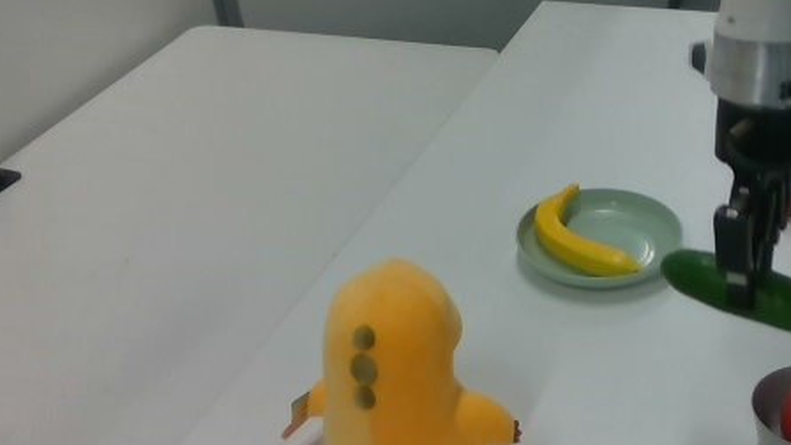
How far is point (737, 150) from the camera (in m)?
0.845
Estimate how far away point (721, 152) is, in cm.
86.1
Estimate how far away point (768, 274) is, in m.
0.939
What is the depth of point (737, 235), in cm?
84.3
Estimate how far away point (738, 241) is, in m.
0.846
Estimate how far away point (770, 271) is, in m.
0.936
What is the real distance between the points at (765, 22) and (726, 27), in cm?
3.2
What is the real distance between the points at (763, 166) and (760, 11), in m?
0.121
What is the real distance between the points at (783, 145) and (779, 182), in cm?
6.0
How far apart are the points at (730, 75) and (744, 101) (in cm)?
2.3
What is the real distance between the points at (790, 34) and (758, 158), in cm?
9.9
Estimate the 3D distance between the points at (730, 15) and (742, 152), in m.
0.106
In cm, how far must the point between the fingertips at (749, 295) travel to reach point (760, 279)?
2.3
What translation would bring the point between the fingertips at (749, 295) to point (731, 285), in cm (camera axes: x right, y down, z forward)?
-2.3, -0.9, -3.5
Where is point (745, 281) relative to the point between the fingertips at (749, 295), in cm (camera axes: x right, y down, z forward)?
-1.4, -1.2, -4.4
